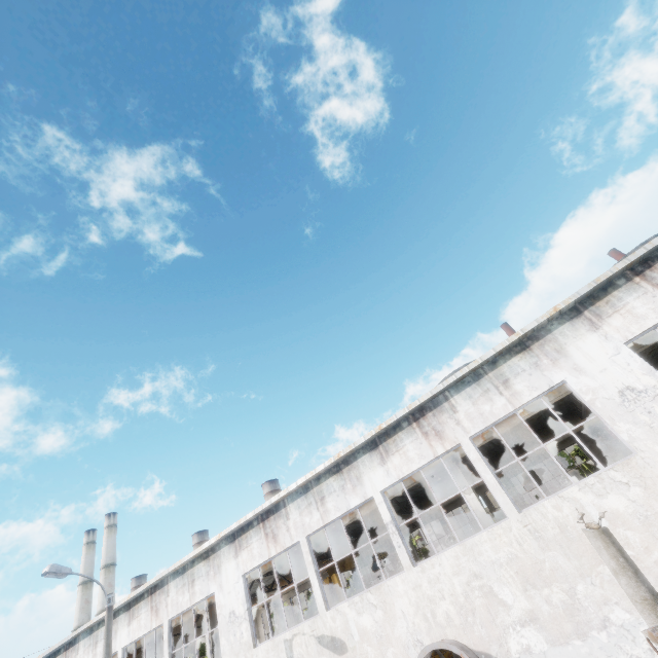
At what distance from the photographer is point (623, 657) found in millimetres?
8156

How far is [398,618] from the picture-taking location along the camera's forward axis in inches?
440

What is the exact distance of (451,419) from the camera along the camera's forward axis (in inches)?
493

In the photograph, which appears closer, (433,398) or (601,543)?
(601,543)

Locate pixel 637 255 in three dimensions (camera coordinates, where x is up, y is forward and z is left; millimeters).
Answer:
(2386, 10680, -10029)

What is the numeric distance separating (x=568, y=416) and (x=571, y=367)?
1836 centimetres

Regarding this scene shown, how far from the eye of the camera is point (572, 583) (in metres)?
9.13

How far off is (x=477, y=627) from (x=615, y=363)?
30.0 ft

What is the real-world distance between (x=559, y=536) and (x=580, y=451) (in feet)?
83.9

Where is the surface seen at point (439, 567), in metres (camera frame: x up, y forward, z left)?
(-7.99, 11.04, -3.71)

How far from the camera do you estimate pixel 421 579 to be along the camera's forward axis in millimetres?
11211

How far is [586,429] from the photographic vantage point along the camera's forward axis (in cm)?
2431

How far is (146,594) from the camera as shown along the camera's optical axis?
18.4 metres

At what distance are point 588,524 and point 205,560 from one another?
17.6m

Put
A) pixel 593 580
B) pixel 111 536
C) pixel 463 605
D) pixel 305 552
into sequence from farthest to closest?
1. pixel 111 536
2. pixel 305 552
3. pixel 463 605
4. pixel 593 580

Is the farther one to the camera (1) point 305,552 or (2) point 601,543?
(1) point 305,552

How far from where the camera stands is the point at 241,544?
1600 cm

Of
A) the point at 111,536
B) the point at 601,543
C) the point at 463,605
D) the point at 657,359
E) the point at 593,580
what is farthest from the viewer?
the point at 111,536

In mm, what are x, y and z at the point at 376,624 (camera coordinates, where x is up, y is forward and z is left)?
(-10304, 11469, -1667)

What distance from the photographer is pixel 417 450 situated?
12828mm

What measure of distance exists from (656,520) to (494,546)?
4239 mm

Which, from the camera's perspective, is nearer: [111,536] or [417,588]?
[417,588]

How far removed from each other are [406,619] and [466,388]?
809 centimetres
